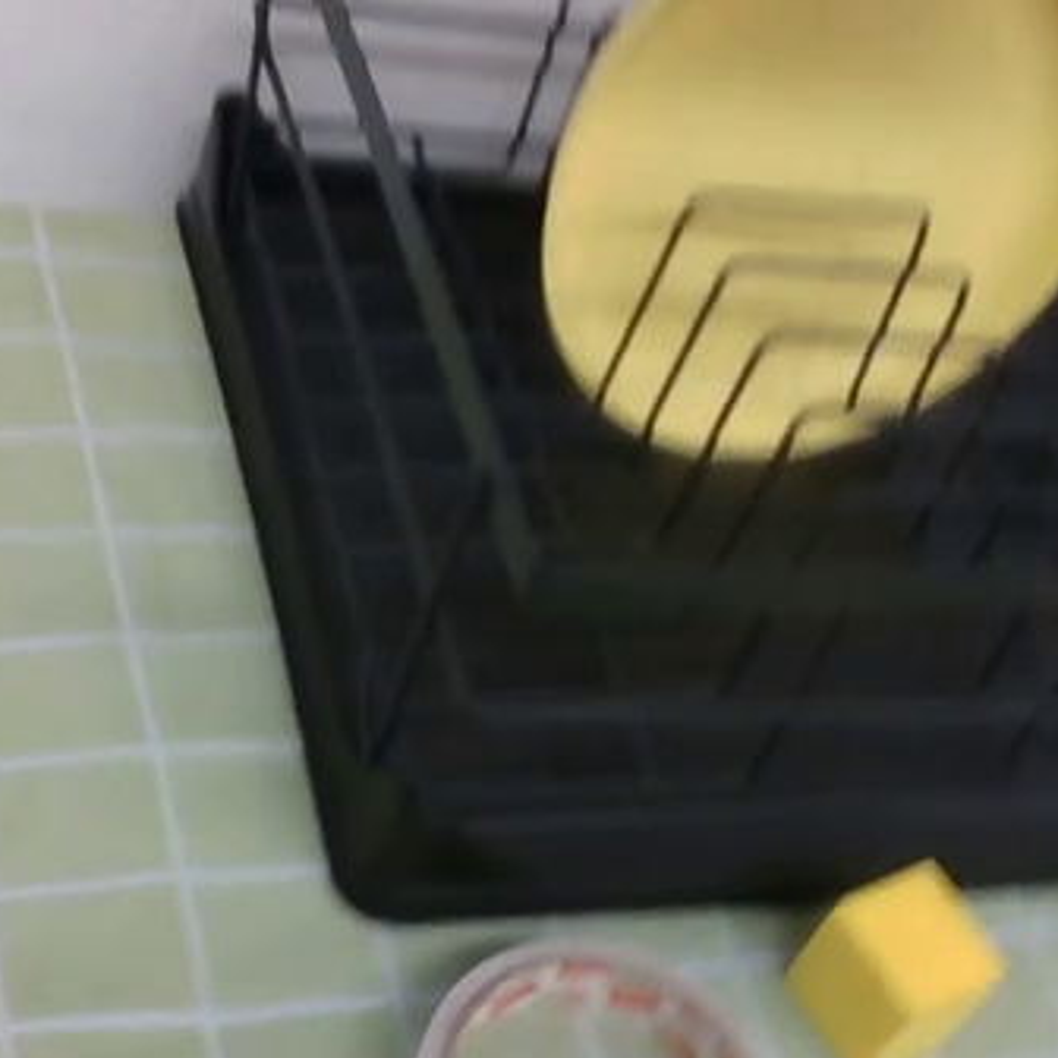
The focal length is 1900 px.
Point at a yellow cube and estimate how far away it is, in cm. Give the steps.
Location: (898, 961)
Endpoints: (814, 1022), (971, 917)
Size in the image = sqrt((971 - 814)^2 + (1022 - 917)^2) = 189 px
Physical size: about 5.1 cm
Distance = focal length * physical size / size in the image = 1900 * 5.1 / 189 = 51.3 cm
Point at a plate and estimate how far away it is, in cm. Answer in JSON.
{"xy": [851, 181], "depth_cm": 58.7}
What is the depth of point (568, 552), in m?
0.596
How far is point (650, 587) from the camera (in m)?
0.429
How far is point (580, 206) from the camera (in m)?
0.564
